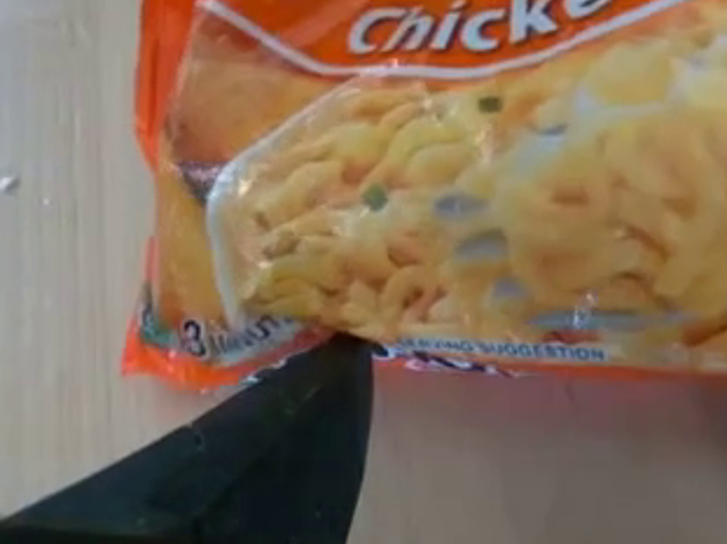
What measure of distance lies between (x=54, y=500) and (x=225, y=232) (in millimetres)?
45

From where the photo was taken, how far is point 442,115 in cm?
9.2

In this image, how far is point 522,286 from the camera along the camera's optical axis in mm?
85

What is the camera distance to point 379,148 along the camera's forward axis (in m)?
0.097

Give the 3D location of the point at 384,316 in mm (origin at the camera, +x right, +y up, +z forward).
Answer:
(3, -6, 99)

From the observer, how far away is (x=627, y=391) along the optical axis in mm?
113

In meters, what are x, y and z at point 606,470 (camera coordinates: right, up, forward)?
(0.036, -0.029, 0.110)

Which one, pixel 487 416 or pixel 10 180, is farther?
pixel 10 180

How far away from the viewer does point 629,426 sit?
111 millimetres

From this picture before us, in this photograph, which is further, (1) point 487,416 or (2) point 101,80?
(2) point 101,80

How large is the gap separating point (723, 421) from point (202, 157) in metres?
0.083

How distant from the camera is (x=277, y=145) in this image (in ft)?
0.341

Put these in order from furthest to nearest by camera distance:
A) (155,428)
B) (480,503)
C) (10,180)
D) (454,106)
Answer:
(10,180), (155,428), (480,503), (454,106)

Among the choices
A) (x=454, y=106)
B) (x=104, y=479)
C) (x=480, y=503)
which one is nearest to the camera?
(x=104, y=479)

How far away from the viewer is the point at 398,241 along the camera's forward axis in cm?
9.5

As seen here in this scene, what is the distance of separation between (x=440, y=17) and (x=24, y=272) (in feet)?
0.332

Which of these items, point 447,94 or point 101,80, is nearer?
point 447,94

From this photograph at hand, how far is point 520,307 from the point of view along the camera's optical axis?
0.086 m

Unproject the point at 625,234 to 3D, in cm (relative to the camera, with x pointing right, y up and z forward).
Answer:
(2.8, 0.4, 7.8)

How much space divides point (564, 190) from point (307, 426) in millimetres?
37

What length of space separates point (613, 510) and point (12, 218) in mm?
126

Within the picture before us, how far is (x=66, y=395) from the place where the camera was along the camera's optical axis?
145 mm
